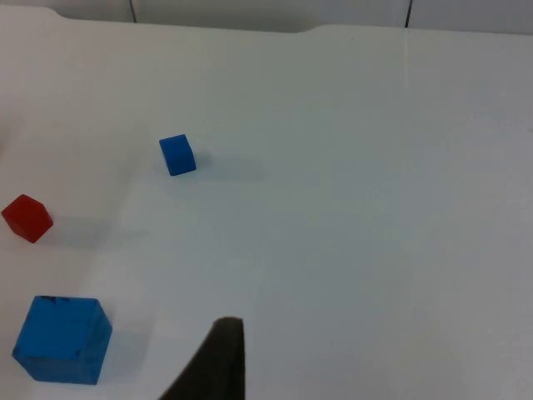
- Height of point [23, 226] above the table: 2.3 centimeters.
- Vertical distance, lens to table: 38.5 centimeters.
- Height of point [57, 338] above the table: 4.6 centimeters.
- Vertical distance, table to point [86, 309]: 4.5 centimeters.
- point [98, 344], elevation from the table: 2.0 centimeters.
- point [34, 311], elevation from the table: 4.6 centimeters.
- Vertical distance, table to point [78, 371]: 2.3 centimeters.
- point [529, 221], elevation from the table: 0.0 centimeters.
